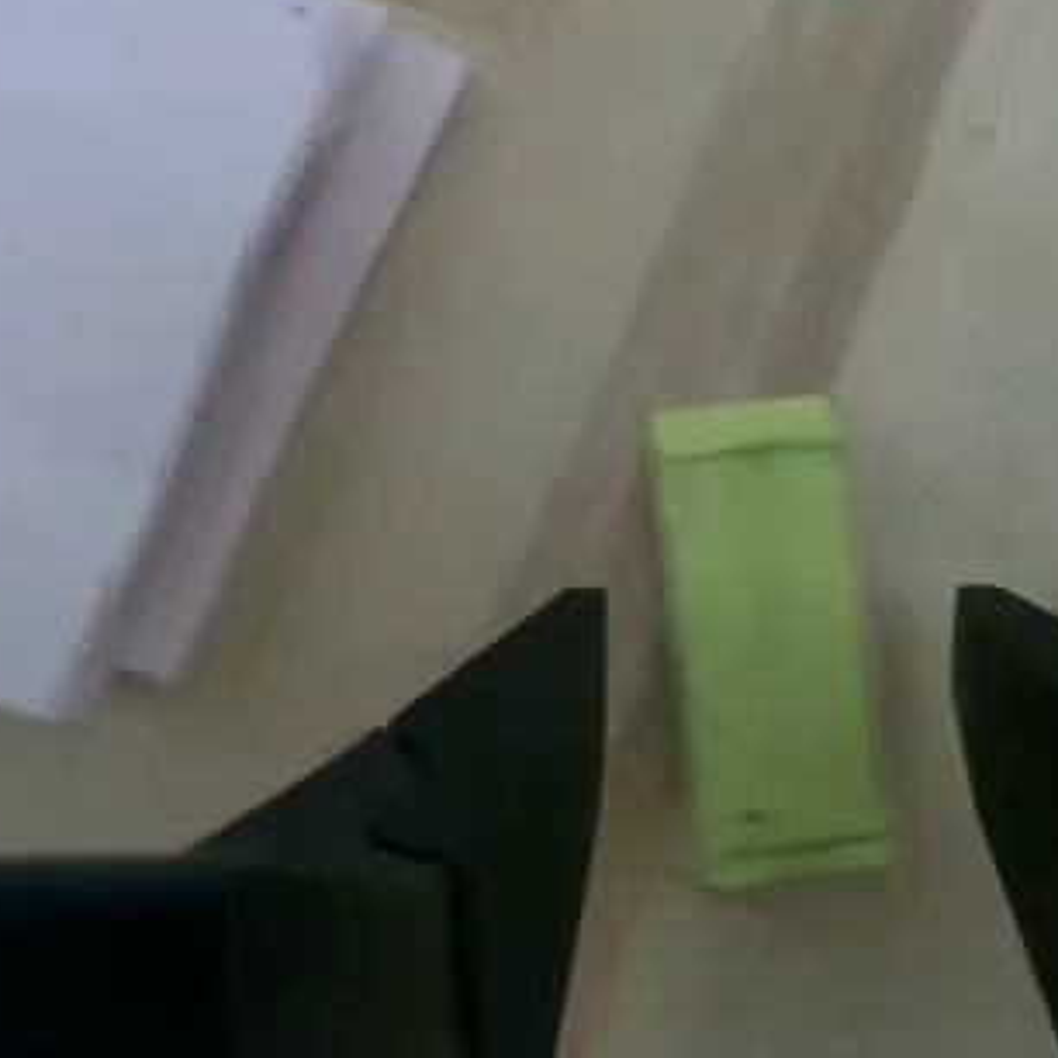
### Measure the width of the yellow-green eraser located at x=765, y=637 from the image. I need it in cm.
2.1 cm

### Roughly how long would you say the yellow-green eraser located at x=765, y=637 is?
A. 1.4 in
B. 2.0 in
B

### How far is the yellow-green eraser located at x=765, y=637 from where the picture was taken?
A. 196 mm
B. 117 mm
B

